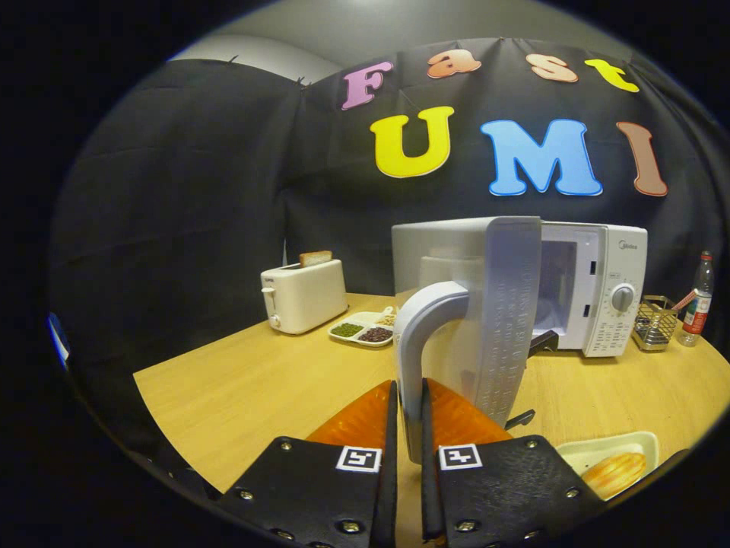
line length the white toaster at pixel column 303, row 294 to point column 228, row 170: 66.4 centimetres
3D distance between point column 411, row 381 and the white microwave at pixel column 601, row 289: 31.4 centimetres
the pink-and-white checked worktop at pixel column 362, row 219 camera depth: not in view
